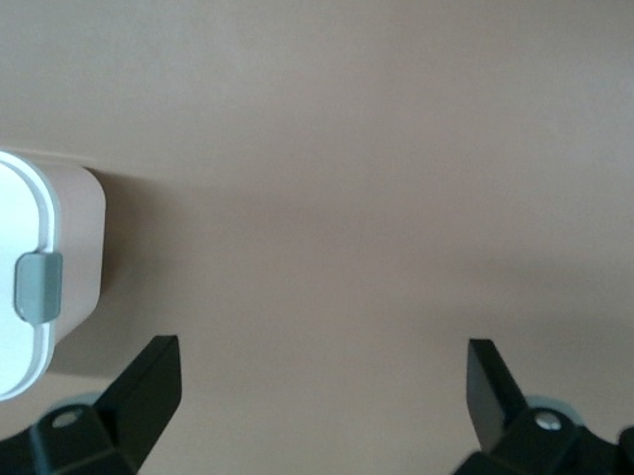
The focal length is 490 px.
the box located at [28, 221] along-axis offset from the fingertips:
27.0 centimeters
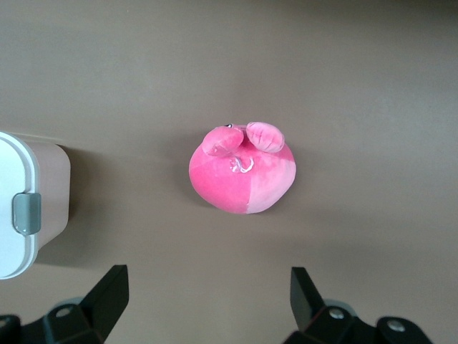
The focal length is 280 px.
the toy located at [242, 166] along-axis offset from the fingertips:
25.1 centimeters
